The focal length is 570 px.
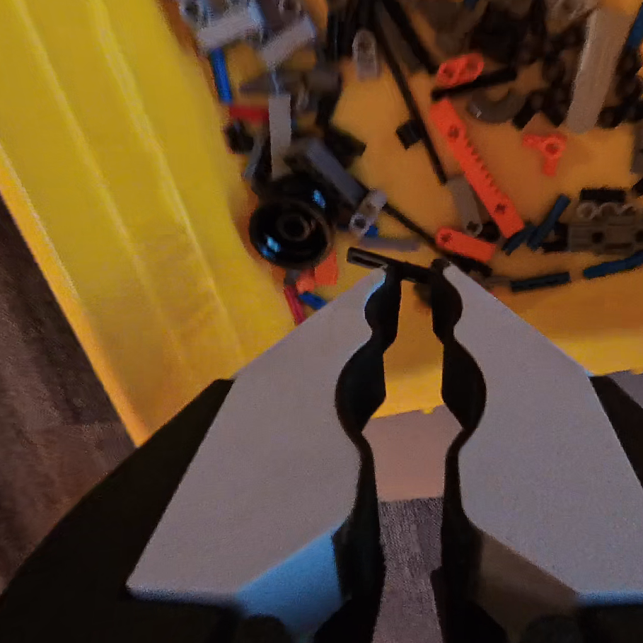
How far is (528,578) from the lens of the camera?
6.3 cm

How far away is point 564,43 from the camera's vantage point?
7.19 inches

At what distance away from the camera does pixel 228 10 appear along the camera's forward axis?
198 mm

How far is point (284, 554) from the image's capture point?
0.069m

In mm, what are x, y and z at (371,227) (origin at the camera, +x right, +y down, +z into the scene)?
(22, -37, 225)

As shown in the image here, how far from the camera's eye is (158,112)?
0.630ft

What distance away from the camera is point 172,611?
0.218ft

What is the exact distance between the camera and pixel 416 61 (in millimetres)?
198

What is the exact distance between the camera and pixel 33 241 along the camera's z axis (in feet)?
0.490

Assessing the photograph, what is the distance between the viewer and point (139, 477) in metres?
0.084
